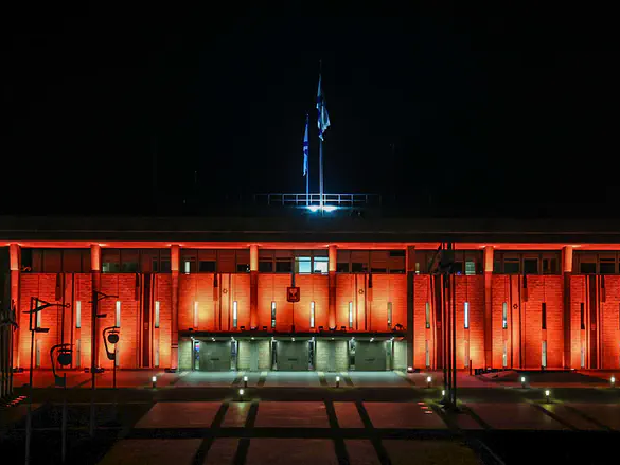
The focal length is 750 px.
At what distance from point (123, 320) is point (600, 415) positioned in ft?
99.9

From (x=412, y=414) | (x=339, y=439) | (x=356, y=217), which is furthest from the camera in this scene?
(x=356, y=217)

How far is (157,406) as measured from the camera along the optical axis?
34.8 meters

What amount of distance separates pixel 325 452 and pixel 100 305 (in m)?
28.4

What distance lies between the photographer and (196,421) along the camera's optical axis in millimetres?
31257

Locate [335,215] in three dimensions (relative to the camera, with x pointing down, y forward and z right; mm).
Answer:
(-1126, 49539, 1695)

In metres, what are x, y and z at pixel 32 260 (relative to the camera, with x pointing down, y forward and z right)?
(1.88, 51.17, -18.90)

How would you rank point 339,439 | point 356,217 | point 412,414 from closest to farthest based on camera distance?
point 339,439
point 412,414
point 356,217

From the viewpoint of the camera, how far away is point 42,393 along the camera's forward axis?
38.6m

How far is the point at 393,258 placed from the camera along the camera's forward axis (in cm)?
5115

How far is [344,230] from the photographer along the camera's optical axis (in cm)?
4715

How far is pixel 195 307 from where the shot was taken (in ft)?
164

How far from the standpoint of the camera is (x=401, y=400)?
120ft

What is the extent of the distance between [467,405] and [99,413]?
16914 mm

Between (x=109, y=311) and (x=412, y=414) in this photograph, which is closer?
(x=412, y=414)

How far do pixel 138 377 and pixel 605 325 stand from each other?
1211 inches

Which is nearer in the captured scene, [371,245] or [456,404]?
[456,404]

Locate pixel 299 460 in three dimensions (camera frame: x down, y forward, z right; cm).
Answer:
(751, 2457, -35)

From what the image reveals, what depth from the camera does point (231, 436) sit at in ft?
92.4

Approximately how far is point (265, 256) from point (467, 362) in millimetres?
15348

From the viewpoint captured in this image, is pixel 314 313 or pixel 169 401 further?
pixel 314 313

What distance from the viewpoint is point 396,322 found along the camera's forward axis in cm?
5027

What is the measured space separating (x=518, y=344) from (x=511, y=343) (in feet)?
1.60
